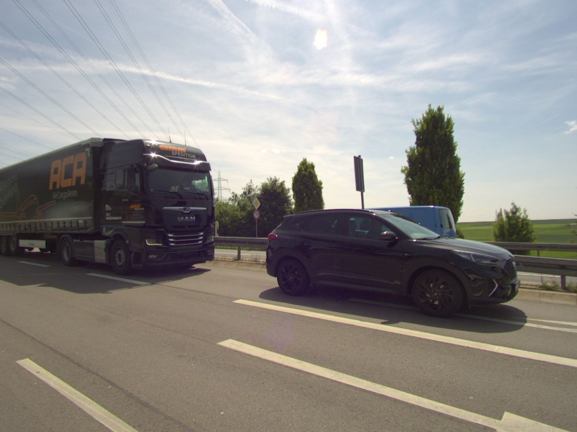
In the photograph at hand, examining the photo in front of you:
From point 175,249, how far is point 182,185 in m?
2.28

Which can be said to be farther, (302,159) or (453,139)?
(302,159)

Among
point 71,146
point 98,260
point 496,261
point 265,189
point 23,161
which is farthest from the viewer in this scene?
point 265,189

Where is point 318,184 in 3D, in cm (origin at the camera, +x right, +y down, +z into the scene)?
(241, -253, 3097)

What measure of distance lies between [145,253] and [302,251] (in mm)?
4512

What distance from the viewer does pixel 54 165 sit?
41.1 feet

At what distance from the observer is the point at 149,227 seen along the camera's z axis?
30.7ft

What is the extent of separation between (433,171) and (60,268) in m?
21.2

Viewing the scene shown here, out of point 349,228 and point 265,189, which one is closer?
point 349,228

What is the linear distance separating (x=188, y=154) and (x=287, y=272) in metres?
5.22

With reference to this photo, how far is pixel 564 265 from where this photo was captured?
288 inches

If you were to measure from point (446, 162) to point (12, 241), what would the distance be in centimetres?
2387

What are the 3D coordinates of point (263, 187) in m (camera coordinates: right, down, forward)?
(-3.64, -3.99, 53.36)

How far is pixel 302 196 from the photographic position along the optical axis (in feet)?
101

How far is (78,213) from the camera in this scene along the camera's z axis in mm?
11414

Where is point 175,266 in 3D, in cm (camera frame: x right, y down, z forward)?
(-308, 134, 995)

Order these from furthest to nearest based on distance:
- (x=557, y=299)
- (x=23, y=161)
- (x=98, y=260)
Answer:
(x=23, y=161), (x=98, y=260), (x=557, y=299)

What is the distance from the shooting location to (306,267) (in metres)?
7.12

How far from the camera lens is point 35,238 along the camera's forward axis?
50.1 feet

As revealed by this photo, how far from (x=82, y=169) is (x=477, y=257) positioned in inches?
432

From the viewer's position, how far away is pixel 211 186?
1114cm

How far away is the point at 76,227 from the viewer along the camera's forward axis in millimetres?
11440

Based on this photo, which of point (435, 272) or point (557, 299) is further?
point (557, 299)
